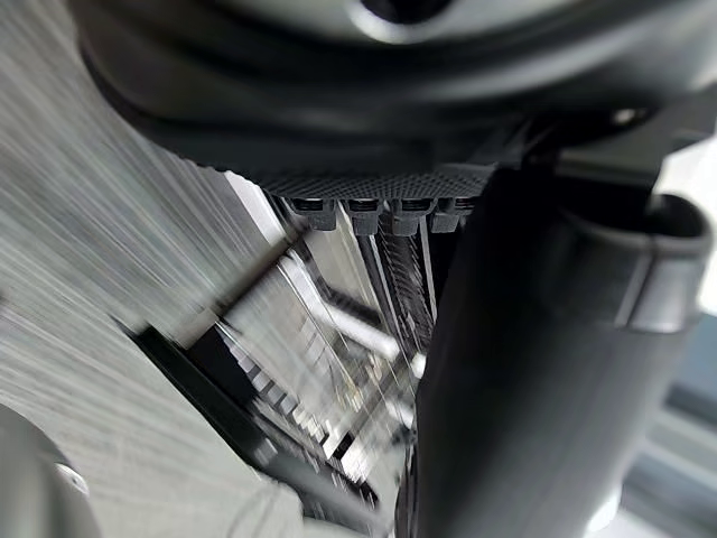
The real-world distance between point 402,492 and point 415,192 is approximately 8 cm.
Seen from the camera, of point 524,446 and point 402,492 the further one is point 402,492.
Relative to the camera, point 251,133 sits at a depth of 6 cm.
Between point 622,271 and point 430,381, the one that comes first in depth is point 622,271.
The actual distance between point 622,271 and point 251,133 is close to 6 cm.
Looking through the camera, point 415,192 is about 8 cm away.
